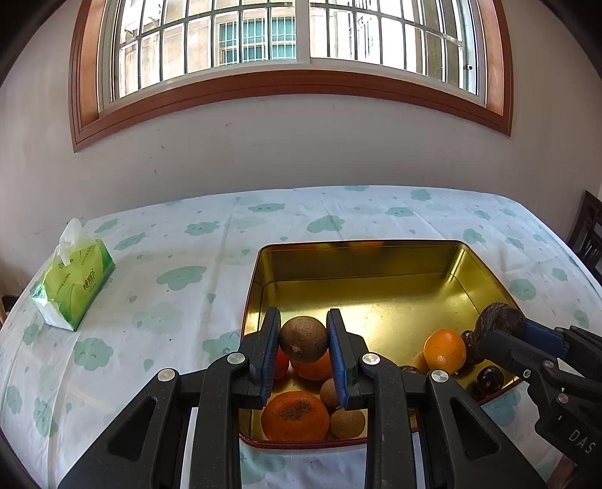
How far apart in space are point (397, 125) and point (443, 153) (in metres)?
0.191

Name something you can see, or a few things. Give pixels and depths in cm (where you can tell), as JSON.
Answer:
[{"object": "cloud-print cloth", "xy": [151, 263], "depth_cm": 28.7}, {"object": "oranges", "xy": [295, 416], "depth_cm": 11.2}, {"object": "gold tin", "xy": [361, 260], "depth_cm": 24.2}, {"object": "small round brown fruit", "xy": [303, 339], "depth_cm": 10.4}, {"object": "green tissue pack", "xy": [73, 286]}]

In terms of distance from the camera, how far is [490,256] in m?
0.285

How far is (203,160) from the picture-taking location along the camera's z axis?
0.541 metres

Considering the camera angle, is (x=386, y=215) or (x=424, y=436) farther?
(x=386, y=215)

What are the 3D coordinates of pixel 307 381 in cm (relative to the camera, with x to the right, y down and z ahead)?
(0.3, 9.8, 16.0)

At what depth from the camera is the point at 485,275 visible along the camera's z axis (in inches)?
7.44

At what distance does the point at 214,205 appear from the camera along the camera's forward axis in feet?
1.438

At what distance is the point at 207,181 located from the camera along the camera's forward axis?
575mm

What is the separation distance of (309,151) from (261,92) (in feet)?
0.662

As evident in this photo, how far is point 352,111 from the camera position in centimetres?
51.1

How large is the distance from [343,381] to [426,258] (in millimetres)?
217

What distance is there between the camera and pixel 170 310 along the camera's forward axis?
218 mm

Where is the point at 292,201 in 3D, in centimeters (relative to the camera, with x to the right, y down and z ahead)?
(-2.1, -10.2, 43.9)

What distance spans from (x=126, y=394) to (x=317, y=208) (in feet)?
1.294

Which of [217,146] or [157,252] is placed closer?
[157,252]

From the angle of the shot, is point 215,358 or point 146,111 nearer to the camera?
point 215,358

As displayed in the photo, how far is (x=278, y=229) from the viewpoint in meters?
0.354
